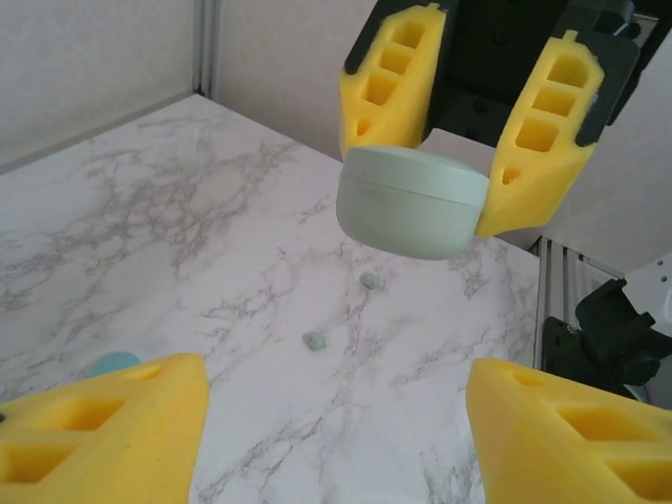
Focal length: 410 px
[INFO] closer to viewer the spot at pixel [167, 179] vs the spot at pixel [631, 394]: the spot at pixel [631, 394]
[INFO] distance from camera to the spot at pixel [133, 153]: 61 centimeters
[INFO] distance the spot at pixel [167, 179] to the spot at pixel [419, 361]: 43 centimeters
[INFO] the spot at pixel [419, 361] camera depth: 47 centimeters
[INFO] the spot at pixel [604, 184]/the spot at pixel [238, 420] farther from lens: the spot at pixel [604, 184]
